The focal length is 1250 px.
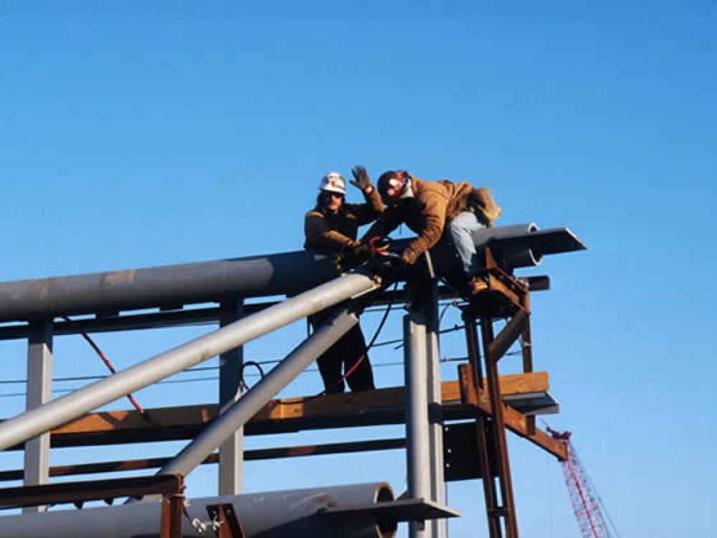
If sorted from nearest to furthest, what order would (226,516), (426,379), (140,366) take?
1. (226,516)
2. (140,366)
3. (426,379)

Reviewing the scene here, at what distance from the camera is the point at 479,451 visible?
16703mm

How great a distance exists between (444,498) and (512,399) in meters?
1.95

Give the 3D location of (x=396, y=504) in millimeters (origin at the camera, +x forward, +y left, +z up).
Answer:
(11359, -342, -2138)

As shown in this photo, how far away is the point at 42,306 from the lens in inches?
708

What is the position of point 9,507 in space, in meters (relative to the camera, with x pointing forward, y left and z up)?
(10.39, 2.90, -1.98)

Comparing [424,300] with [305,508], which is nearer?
[305,508]

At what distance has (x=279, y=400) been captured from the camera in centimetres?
1814

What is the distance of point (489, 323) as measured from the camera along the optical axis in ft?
55.7

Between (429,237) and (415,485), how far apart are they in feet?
10.4

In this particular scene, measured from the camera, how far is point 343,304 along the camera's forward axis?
55.5 feet

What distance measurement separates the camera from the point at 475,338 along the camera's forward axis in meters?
17.0

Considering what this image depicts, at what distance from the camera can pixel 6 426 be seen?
39.4 feet

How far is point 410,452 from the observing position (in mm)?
16141

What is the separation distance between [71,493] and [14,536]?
2435 millimetres

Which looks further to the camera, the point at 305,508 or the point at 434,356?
the point at 434,356

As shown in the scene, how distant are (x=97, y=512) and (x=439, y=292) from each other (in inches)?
292

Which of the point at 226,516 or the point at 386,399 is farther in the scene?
the point at 386,399

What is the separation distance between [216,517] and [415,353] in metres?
6.40

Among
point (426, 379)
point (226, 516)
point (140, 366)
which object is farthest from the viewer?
point (426, 379)

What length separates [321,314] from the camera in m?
17.9

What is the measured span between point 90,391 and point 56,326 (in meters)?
5.67

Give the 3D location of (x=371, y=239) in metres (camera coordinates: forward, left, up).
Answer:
(16.55, -0.18, 0.39)
